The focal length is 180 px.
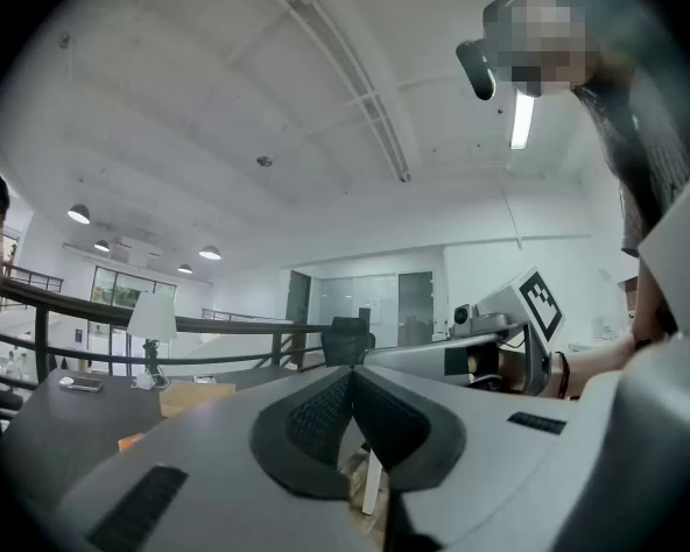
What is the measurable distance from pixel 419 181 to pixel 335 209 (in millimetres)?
1659

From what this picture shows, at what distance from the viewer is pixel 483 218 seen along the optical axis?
204.8 centimetres

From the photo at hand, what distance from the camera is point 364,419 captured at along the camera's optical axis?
84 millimetres

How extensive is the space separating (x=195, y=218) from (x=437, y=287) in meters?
6.48

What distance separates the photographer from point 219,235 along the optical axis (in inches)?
185.70

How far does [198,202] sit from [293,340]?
12.667 ft

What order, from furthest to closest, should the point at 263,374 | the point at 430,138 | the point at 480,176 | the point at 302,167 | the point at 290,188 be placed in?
the point at 290,188 > the point at 302,167 > the point at 480,176 > the point at 430,138 > the point at 263,374

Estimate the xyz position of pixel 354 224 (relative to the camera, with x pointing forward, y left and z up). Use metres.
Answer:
(3.094, -0.173, 0.936)

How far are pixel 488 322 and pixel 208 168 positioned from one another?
4210 millimetres

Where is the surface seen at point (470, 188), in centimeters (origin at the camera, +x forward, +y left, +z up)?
(224.0, -195.3, 140.8)

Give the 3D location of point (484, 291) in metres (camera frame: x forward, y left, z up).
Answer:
(1.868, -1.772, -0.194)

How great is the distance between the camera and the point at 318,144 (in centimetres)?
241.5

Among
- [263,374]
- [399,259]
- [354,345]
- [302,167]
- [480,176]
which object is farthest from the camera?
[399,259]

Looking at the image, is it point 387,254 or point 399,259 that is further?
point 399,259

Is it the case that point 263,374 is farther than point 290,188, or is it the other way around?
point 290,188

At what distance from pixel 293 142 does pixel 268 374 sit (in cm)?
303.1

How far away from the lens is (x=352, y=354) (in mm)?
1450

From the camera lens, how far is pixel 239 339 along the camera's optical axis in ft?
8.02

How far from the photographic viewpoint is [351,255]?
298.9 centimetres

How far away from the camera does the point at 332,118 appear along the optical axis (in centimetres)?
191.2

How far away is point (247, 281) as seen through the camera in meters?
4.98

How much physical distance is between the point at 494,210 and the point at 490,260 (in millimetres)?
794

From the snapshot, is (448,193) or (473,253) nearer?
(473,253)
